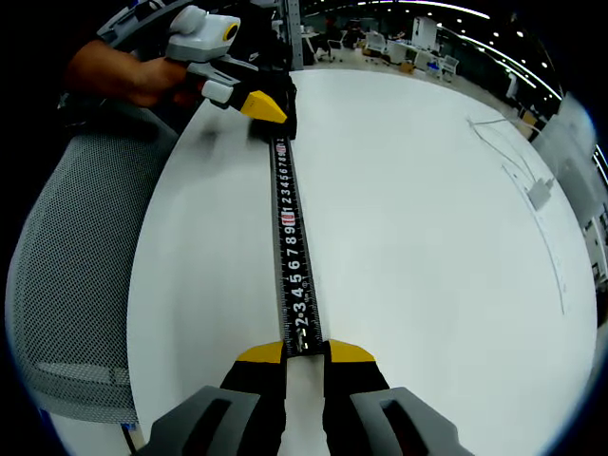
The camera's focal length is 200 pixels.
### Would you say the spot at pixel (378,138) or the blade located at (288,257) is farther from the camera?
spot at pixel (378,138)

### Tell me the distance between the camera and the spot at pixel (209,326). Answer in millimetres. No need to be exact.
132

### Check which of the spot at pixel (162,369) and the spot at pixel (180,155) is farther from the camera.
spot at pixel (180,155)

### The spot at pixel (320,267) closer than 70 mm to the lens? Reply YES or NO.
NO

